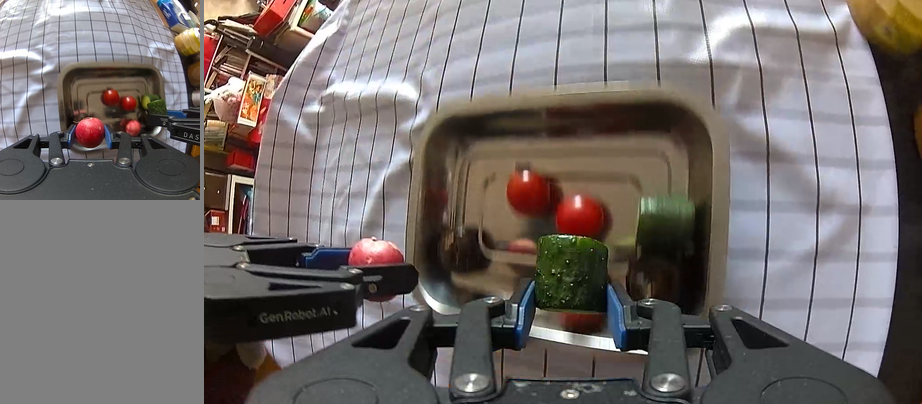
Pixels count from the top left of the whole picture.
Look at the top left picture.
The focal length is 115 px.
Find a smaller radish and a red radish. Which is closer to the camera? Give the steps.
Smaller radish: at (133, 127), depth ≈ 23.6 cm
Red radish: at (90, 132), depth ≈ 12.9 cm
Compare the depths: 12.9 < 23.6
Closer to the camera: red radish
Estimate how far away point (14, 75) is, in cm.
23.1
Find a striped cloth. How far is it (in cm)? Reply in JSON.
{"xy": [13, 69], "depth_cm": 23.0}
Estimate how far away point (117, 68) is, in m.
0.239
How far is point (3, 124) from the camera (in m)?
0.221
